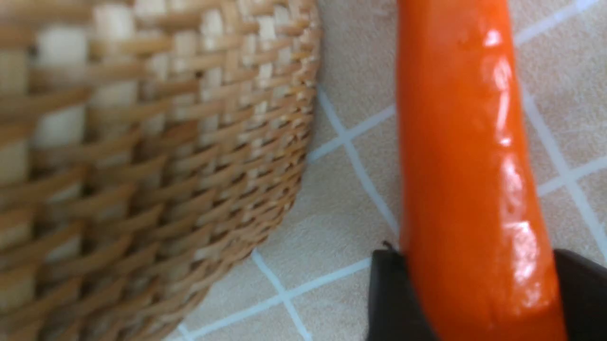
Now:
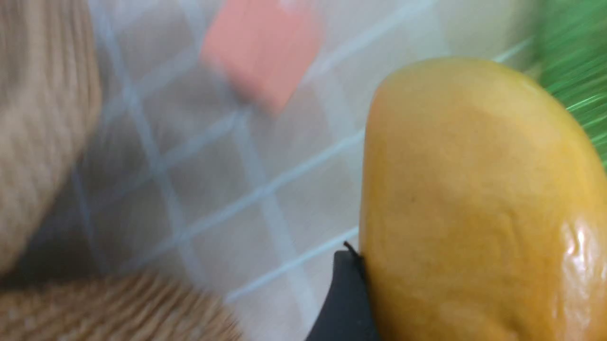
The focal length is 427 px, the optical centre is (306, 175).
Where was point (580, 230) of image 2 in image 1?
moved
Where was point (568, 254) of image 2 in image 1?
moved
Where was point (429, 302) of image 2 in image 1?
moved
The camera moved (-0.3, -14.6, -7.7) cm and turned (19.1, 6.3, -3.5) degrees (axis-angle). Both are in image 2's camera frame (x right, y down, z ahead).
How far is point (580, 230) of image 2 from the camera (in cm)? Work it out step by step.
Match in image 1: it moved, so can't triangulate
Depth by eye ≈ 7.8 cm
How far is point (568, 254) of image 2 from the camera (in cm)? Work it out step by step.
Match in image 1: it moved, so can't triangulate
Depth by eye ≈ 7.7 cm
